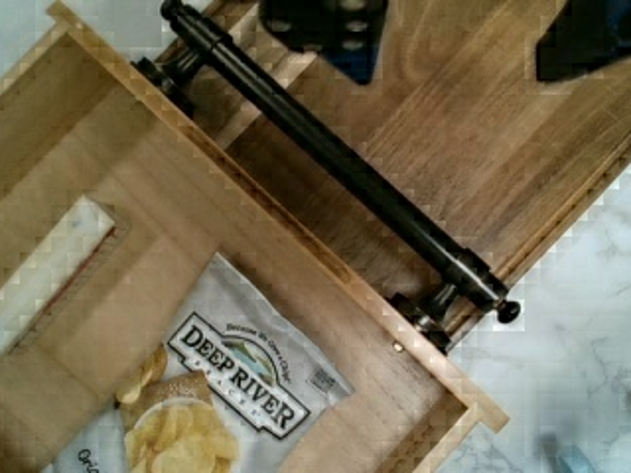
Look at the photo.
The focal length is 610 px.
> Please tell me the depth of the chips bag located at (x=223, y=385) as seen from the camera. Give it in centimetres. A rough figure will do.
Approximately 39 centimetres.
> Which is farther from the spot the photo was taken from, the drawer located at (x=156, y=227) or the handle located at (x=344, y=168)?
The drawer.
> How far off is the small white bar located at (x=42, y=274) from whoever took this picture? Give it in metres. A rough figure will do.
Approximately 0.41 metres.
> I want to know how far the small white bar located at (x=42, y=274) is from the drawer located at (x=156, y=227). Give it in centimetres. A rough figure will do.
Approximately 8 centimetres.
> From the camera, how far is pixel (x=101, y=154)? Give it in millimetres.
Approximately 451 millimetres.
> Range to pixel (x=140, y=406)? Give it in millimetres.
Approximately 392 millimetres.
